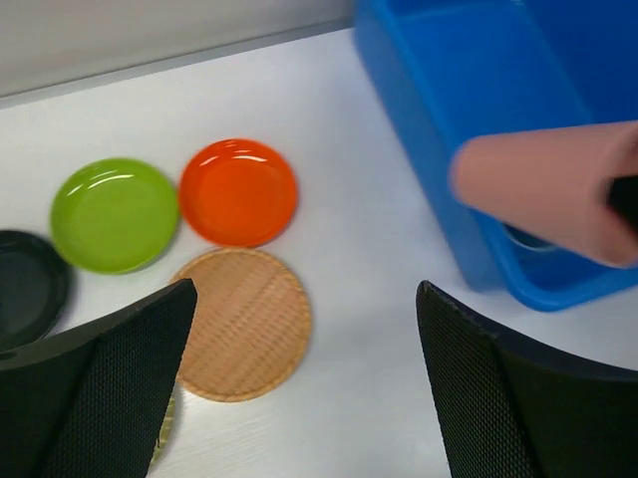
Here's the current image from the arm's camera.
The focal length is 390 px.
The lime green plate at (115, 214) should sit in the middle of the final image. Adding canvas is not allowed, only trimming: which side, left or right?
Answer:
Right.
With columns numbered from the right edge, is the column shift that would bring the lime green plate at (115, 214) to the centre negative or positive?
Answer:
Negative.
